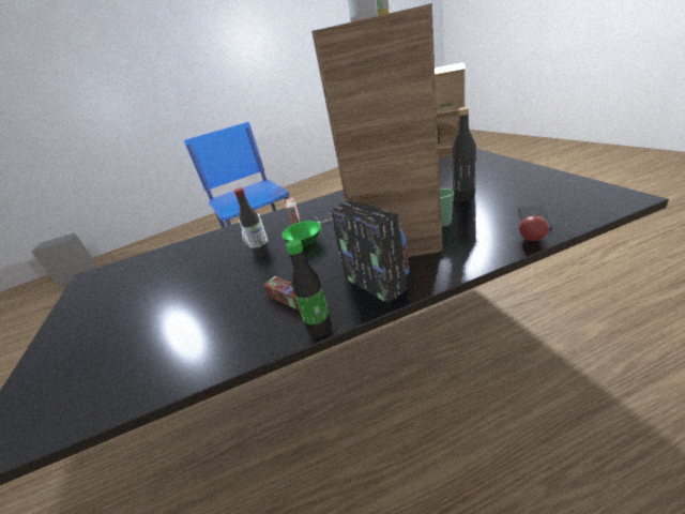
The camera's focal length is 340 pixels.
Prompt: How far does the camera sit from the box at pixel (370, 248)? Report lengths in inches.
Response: 30.4

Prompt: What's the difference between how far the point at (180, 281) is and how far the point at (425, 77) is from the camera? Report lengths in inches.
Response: 14.6

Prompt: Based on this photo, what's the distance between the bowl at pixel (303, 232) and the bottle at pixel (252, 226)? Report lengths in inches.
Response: 7.6

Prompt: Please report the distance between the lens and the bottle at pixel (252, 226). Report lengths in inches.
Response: 42.5

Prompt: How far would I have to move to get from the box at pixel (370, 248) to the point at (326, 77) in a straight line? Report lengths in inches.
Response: 15.0

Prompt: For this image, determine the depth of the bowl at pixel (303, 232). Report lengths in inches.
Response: 47.4

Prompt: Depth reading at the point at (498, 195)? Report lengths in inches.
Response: 47.0

